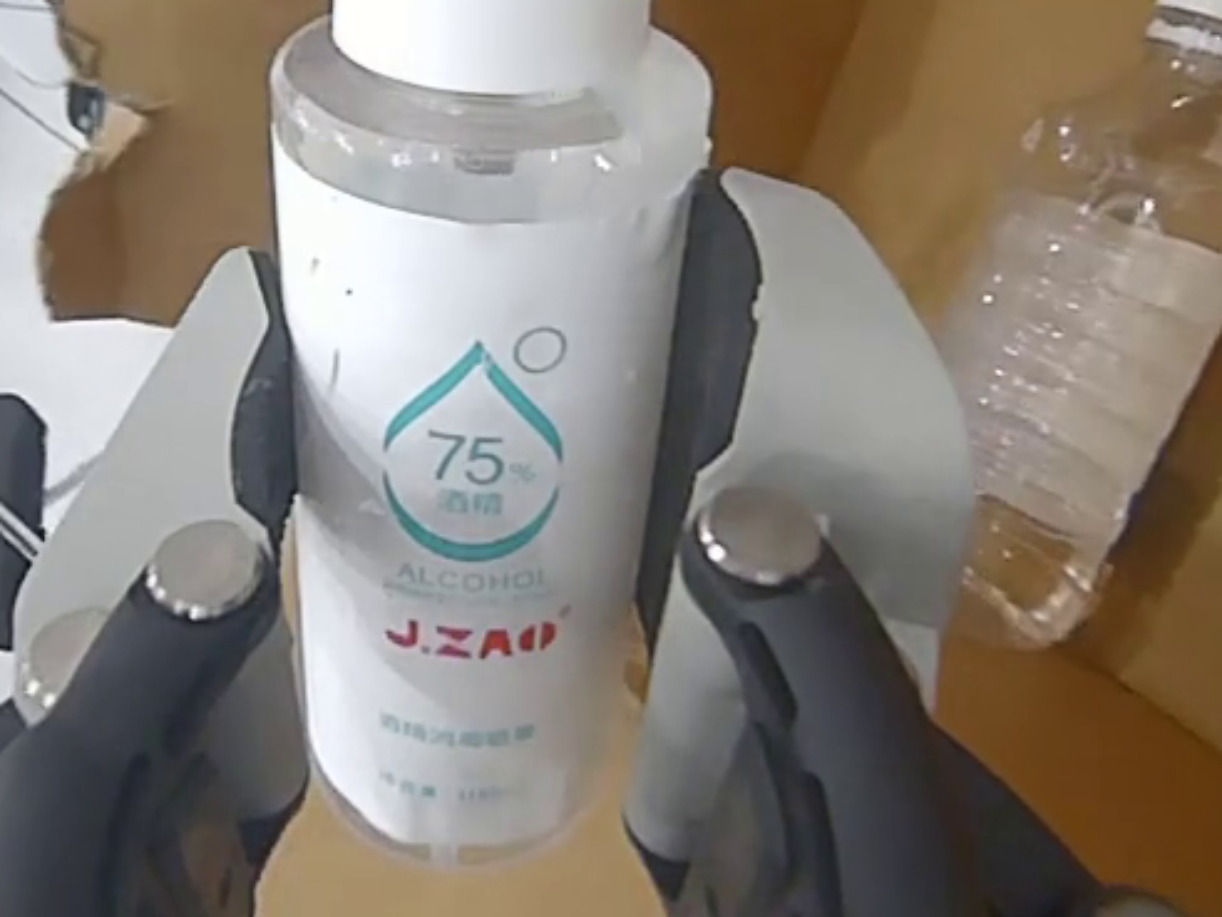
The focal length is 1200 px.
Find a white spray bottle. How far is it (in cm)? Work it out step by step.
Pixel: (493, 137)
Endpoints: (273, 126), (710, 109)
Apparent size = √((710 - 273)² + (126 - 109)²) = 437 px
Real size ≈ 3.7 cm
Depth = focal length × real size / apparent size = 1200 × 3.7 / 437 = 10.2 cm
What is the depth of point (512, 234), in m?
0.098
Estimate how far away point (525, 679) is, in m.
0.121
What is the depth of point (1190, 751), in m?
0.299
